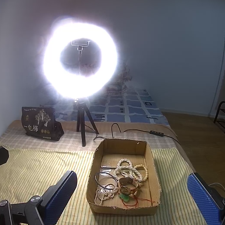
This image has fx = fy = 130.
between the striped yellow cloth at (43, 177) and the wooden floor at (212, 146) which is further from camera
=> wooden floor
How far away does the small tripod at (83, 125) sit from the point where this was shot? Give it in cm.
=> 55.4
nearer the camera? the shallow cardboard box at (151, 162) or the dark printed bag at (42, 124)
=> shallow cardboard box
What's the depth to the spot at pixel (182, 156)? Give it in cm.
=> 48.6
